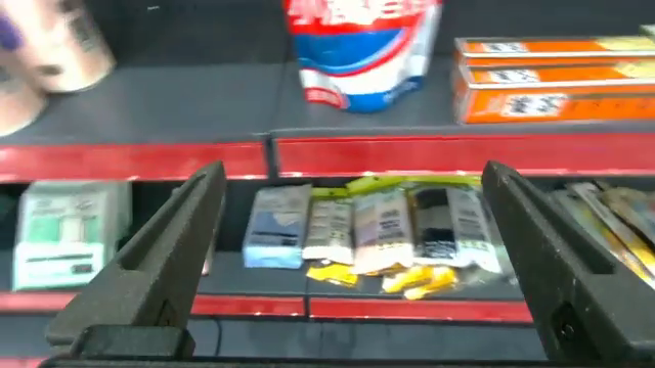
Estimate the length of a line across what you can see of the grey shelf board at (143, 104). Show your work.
Real size ≈ 27.3 cm
Edges: (47, 107), (275, 102)
Size in the image = √((275 − 47)² + (107 − 102)²) = 228 px
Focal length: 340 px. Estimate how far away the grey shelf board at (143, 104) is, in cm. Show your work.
Distance from the camera = focal length × real size / size in the image = 340 × 27.3 / 228 = 40.7 cm
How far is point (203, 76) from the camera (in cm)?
42.9
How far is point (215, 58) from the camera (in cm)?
45.7
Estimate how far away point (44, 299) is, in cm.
67.8
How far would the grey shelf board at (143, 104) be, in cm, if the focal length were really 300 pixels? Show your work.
Distance from the camera = focal length × real size / size in the image = 300 × 27.3 / 228 = 35.9 cm
